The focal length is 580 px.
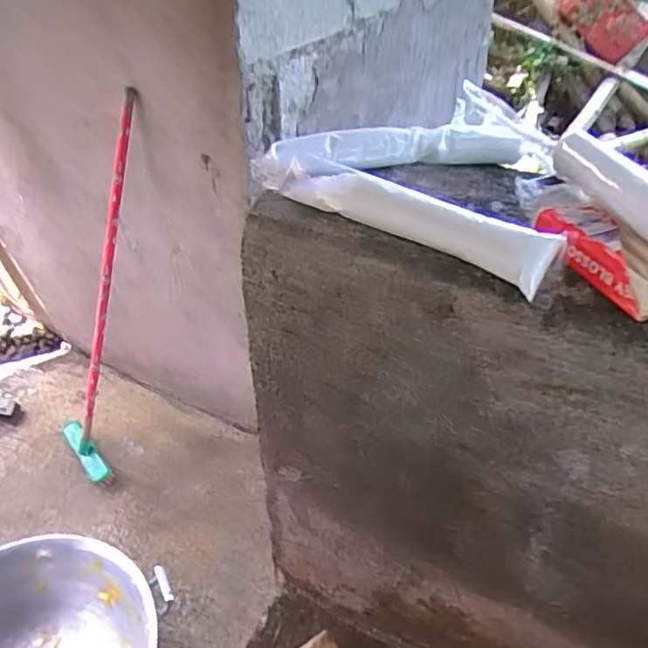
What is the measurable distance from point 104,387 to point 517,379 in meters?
1.634

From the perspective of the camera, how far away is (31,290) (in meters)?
1.738

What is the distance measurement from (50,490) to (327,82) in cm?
119.1

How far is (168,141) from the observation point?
1.140 m

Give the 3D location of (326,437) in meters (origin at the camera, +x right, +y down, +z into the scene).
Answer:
(0.001, 0.077, 0.391)

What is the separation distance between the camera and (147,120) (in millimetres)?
1141

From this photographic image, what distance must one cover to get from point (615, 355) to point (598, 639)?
24.9 centimetres

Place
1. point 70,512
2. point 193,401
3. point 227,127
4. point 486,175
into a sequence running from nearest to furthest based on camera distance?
1. point 486,175
2. point 227,127
3. point 70,512
4. point 193,401

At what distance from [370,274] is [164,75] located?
36.36 inches

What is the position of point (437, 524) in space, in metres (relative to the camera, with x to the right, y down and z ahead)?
(0.078, 0.137, 0.396)

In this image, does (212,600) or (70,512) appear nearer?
(212,600)

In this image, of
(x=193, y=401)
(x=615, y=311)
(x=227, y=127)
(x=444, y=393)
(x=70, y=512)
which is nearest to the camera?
(x=615, y=311)

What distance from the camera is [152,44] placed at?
39.83 inches

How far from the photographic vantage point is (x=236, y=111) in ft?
3.380

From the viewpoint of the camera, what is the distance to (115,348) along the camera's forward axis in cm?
166.1

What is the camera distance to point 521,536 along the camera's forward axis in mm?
364

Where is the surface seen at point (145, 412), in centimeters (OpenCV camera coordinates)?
(-51.6, 25.6, 167.0)

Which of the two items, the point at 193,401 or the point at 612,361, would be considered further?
the point at 193,401

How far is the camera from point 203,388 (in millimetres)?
1612

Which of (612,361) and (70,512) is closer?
(612,361)

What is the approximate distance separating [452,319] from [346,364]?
78 mm

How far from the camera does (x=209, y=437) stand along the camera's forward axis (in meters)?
1.616

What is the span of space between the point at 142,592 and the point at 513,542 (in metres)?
0.971
